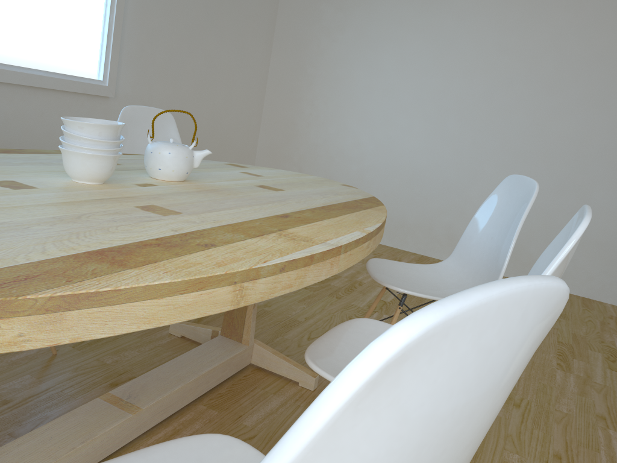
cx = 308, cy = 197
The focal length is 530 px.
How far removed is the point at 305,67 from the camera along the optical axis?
486 cm

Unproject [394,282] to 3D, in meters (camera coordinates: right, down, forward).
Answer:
(0.30, 0.30, 1.88)

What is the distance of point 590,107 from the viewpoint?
3.89m

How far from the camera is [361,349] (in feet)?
4.20

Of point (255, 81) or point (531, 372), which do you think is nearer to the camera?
point (531, 372)

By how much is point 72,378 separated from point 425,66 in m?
3.57

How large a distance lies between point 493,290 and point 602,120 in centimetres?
414

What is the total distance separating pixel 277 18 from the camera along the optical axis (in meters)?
4.95

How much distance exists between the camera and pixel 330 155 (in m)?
4.80

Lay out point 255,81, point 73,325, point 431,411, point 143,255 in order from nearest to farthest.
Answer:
point 431,411
point 73,325
point 143,255
point 255,81

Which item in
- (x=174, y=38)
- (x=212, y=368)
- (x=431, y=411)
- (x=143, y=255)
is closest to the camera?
(x=431, y=411)

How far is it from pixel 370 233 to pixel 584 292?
3321 mm

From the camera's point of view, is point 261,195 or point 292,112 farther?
point 292,112

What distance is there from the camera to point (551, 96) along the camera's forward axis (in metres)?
4.00

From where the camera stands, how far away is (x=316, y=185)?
2063 mm

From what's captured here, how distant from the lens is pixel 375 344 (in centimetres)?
26

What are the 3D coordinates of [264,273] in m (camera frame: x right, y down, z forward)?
(-0.07, 0.13, 0.90)

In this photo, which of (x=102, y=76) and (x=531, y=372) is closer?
(x=531, y=372)

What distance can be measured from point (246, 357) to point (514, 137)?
2992 mm

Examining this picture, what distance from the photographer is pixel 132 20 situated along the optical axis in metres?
3.42

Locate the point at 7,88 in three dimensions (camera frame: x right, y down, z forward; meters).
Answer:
(-1.56, -0.57, 2.77)

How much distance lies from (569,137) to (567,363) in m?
1.96

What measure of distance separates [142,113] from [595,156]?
3.18m
